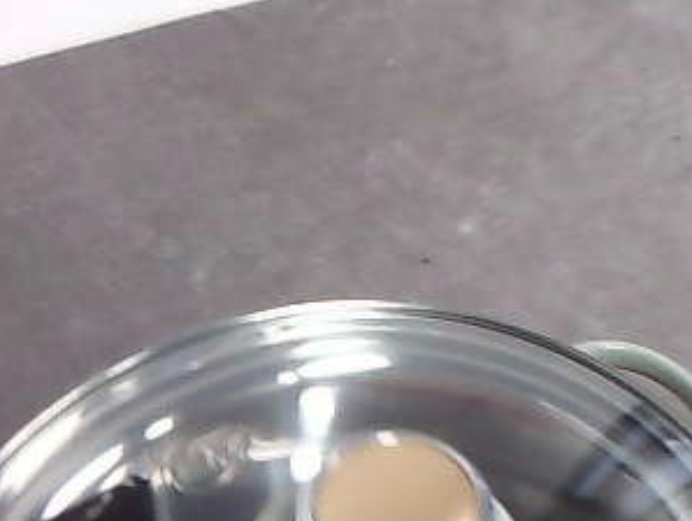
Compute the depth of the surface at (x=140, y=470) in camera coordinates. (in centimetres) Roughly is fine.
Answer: Looks like 33 centimetres.
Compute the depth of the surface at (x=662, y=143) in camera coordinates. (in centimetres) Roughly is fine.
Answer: Looks like 69 centimetres.
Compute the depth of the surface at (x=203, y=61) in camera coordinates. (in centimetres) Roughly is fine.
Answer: Looks like 74 centimetres.
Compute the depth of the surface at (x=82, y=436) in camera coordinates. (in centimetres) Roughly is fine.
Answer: Looks like 33 centimetres.
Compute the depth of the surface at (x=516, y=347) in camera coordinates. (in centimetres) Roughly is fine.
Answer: Looks like 37 centimetres.
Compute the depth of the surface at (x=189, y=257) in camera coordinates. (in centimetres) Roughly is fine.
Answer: Looks like 59 centimetres.
